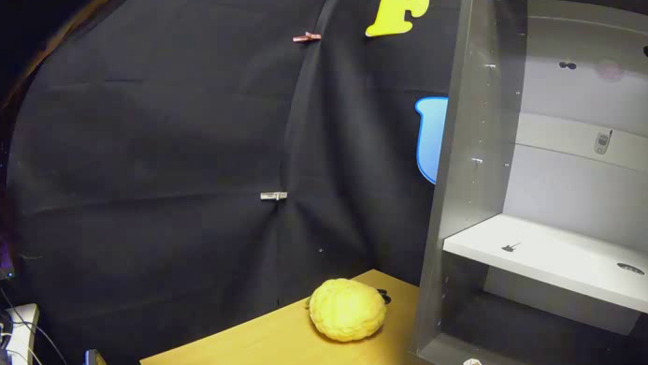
**Question:** How far does the spot at pixel (485,70) lie from the point of view of this shot, in inches?
**Answer:** 13.4 inches

**Question:** How far does the spot at pixel (178,226) lie from the point of view of this shot, in inches?
**Answer:** 37.1 inches

**Question:** How far does the spot at pixel (411,100) lie from the point of view of this shot, in inches?
**Answer:** 33.2 inches

**Question:** How far does the spot at pixel (359,75) lie from the point of view of this shot, in inches?
**Answer:** 39.1 inches

**Question:** How far does the spot at pixel (525,214) lie from the point of view of this shot, in inches?
**Answer:** 17.8 inches

**Question:** How far does the spot at pixel (220,170) lie from the point of view of this shot, in inches?
**Answer:** 38.1 inches

**Question:** Length of the straight line joining the spot at pixel (220,170) and the spot at pixel (585,349), in inches?
**Answer:** 42.7 inches

**Question:** Check whether the distance from the camera to the spot at pixel (585,349) exceeds 4 inches. Yes or no?
**Answer:** yes

